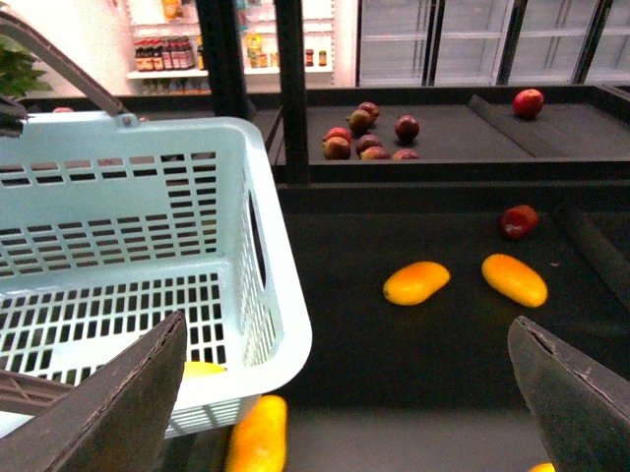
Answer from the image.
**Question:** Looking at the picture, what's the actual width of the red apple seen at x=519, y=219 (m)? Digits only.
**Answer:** 0.073

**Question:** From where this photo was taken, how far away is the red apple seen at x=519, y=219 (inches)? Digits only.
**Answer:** 30.6

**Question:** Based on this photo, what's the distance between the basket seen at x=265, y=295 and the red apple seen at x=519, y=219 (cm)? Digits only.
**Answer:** 66.1

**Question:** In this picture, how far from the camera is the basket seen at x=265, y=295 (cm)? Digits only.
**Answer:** 29.4

